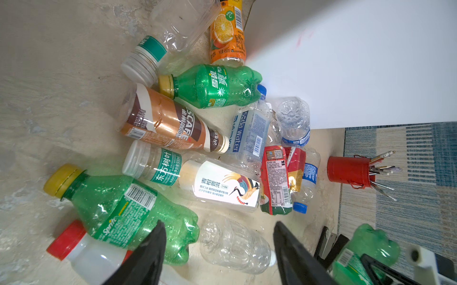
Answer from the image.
If the robot collected items in top-down order as shown in the photo, which of the blue cap at x=300, y=208 or the white cap at x=135, y=162 would be collected later? the blue cap
Looking through the camera, which side of the yellow cap at x=62, y=178 does the blue cap at x=300, y=208 sit on, left or right? right
Dragging the green bottle at x=121, y=208 to the left in the image: toward the centre or away from the centre? away from the centre
With the camera looking straight north, which compass direction, west or east, leads from the yellow cap at x=62, y=178 toward the white cap at x=135, y=162? east
After a left-right mirror of this image, would the white cap at x=135, y=162 sit in the left or right half? right
Does the blue cap at x=300, y=208 miss out on being the more distant of it and the white cap at x=135, y=162 from the lens? no
